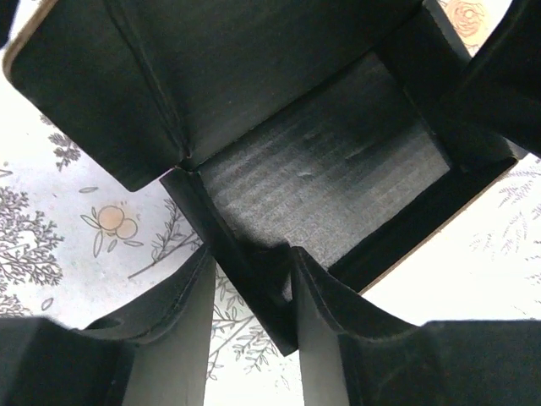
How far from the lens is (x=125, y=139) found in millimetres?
94

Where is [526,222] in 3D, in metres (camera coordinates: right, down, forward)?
(0.132, 0.010, 0.189)

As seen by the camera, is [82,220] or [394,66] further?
[394,66]

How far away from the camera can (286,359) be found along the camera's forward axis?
15.9 cm

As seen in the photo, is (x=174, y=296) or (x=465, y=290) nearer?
(x=174, y=296)

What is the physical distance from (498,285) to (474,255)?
0.021 meters

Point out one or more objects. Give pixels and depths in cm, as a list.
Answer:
- box (324, 186): 16.1 cm

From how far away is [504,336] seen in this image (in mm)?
34

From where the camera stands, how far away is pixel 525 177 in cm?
19.0

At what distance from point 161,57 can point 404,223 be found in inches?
4.88

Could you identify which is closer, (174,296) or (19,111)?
(174,296)

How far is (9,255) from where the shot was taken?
13.5 centimetres

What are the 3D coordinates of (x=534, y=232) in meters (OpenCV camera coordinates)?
(0.137, 0.015, 0.190)

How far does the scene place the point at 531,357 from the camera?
3.2 centimetres

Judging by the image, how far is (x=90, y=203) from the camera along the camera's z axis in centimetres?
14.2

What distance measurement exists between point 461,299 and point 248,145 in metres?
0.128

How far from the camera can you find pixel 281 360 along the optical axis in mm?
159

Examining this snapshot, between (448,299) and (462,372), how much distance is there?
0.164 metres
